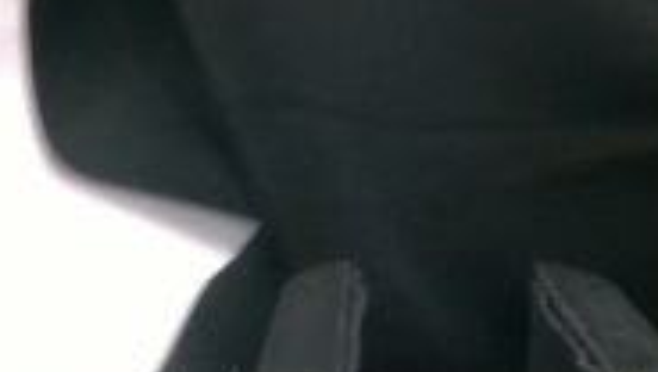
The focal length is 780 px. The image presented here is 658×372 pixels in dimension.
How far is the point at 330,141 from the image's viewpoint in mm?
133

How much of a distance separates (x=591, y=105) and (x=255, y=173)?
0.06m

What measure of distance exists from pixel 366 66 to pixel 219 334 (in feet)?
0.19

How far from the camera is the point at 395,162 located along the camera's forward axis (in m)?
0.13

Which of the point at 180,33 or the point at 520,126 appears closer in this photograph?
the point at 520,126

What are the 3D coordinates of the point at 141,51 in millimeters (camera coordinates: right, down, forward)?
(-38, -27, 167)

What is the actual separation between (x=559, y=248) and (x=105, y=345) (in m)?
0.07

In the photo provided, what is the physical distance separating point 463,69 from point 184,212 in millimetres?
53

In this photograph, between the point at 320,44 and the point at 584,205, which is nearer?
the point at 584,205

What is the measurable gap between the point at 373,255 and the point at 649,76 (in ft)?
0.17

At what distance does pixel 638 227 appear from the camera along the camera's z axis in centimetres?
10.7

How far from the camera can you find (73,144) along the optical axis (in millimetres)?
147

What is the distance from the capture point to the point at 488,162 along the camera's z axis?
0.406 feet

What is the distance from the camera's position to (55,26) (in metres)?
0.17

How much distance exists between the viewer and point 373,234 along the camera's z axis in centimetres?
12.0

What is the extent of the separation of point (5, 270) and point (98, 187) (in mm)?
21

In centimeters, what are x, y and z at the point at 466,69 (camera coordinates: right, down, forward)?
(2.4, -2.0, 13.6)

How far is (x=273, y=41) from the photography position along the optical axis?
0.493ft

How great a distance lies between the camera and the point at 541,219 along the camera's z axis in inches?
4.53

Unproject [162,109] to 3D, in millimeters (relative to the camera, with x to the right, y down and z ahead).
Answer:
(-32, -14, 156)

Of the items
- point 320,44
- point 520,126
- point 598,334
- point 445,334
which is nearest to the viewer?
point 598,334

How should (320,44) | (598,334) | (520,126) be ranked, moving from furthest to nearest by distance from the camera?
1. (320,44)
2. (520,126)
3. (598,334)

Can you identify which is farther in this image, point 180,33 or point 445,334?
point 180,33
